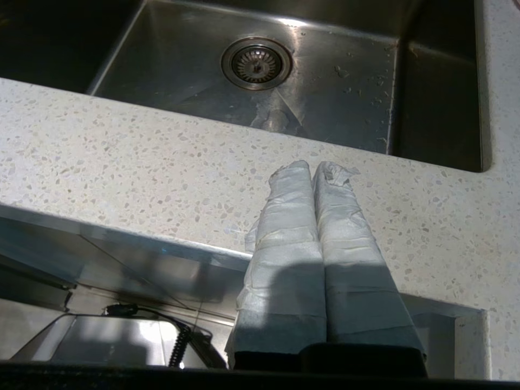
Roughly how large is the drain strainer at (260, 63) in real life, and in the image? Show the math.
True size ≈ 11.5 cm
Edges: (221, 63), (291, 63)
Apparent size = 291 − 221 = 70 px
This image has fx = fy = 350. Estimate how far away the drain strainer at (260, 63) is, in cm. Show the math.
Distance from the camera = focal length × true size / apparent size = 350 × 11.5 / 70 = 57.5 cm
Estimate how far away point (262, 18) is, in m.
0.627
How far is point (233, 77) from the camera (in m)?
0.564
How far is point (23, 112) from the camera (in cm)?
26.1
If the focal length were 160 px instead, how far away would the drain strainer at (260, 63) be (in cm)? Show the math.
Distance from the camera = focal length × true size / apparent size = 160 × 11.5 / 70 = 26.3 cm
